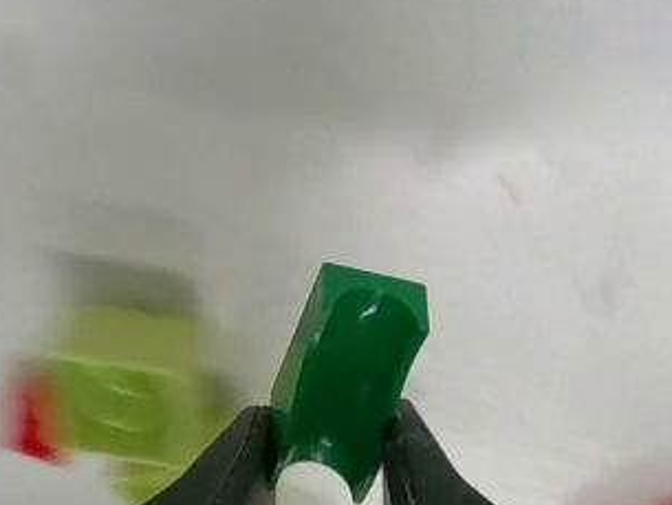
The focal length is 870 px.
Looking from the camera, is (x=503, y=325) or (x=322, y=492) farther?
(x=322, y=492)

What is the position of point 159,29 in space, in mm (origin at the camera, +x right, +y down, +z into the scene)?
(-33, -42, 167)

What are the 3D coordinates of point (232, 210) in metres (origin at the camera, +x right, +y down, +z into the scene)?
(-0.022, -0.009, 0.188)

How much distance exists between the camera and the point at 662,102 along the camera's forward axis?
16.3cm

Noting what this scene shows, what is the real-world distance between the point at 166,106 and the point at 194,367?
6.1cm

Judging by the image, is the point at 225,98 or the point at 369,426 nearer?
the point at 369,426

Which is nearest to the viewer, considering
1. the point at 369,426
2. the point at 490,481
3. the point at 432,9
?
the point at 369,426

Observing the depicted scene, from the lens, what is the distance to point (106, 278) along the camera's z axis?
0.662 feet

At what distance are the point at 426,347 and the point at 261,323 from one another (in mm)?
39

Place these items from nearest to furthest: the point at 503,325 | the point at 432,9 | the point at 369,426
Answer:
1. the point at 369,426
2. the point at 432,9
3. the point at 503,325

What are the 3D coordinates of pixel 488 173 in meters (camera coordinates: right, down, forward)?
(0.031, -0.016, 0.176)

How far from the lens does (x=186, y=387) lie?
19.8 cm

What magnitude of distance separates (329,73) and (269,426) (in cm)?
6.8

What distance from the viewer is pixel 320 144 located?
17.7 centimetres

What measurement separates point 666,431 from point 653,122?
0.272ft

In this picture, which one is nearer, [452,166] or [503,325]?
[452,166]

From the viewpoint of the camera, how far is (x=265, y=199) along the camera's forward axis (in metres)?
0.185

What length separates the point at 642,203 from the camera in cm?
17.5

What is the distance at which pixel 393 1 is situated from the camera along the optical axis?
15.9 cm

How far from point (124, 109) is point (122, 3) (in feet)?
0.071

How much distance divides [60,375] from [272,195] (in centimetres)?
6.2

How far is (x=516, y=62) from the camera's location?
0.163 meters

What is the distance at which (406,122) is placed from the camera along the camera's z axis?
0.563 ft
